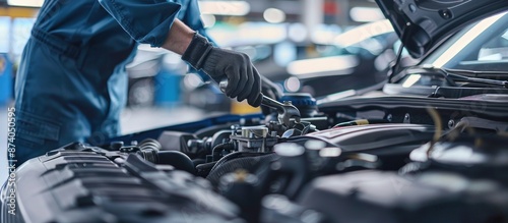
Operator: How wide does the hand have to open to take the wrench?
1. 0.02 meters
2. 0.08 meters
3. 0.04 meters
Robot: 3
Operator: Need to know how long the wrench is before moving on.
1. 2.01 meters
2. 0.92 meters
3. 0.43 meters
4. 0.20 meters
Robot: 4
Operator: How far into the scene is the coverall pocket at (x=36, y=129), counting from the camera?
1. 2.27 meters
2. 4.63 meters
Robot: 1
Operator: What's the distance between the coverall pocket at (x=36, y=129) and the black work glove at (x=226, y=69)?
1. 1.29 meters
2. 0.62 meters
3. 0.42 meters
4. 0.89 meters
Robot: 2
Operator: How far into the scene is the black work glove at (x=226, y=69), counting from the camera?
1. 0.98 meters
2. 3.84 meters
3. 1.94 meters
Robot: 3
